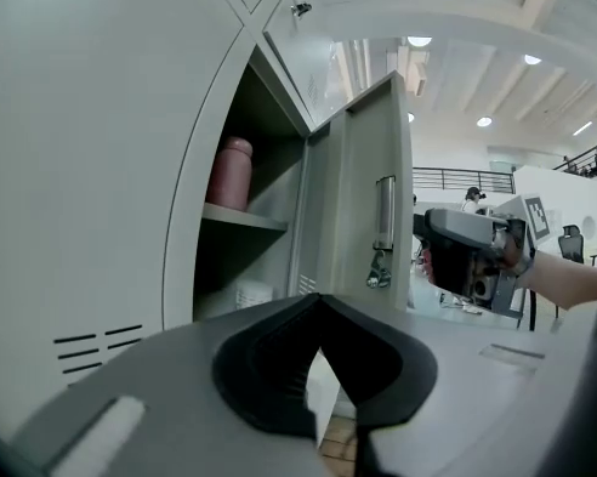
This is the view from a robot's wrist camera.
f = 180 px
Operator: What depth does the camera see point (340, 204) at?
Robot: 26.4 cm
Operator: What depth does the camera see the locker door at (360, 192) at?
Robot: 24.3 cm
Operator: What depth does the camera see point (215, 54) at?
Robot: 12.1 cm
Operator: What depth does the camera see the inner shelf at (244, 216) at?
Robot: 28.1 cm
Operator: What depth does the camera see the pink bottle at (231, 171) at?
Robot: 29.6 cm
